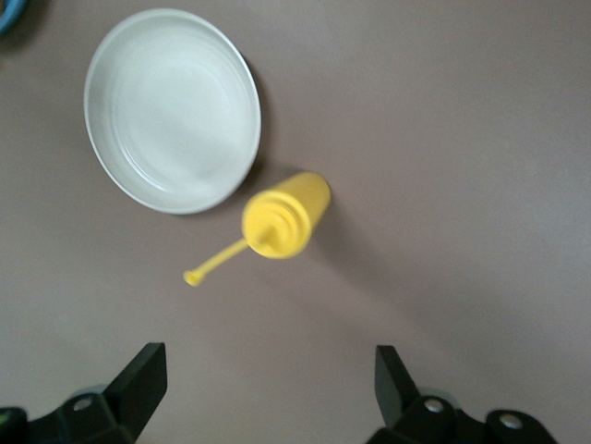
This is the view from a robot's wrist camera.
(1) how far is the plate @ 173,106 in front of gripper along the direction its pointing
A rough figure will do.
Solution: 241 mm
(2) To center the gripper on the plate @ 173,106, go left or right?
Solution: left
(3) How much further along its pointing direction must the tool tip go to reach the level of the yellow squeeze bottle @ 282,216? A rough figure will do.
Solution: 77 mm
(4) Relative to the gripper's current aim, how far over and up or down is the yellow squeeze bottle @ 282,216? A rough figure will do.
Solution: right: 1 mm; up: 56 mm
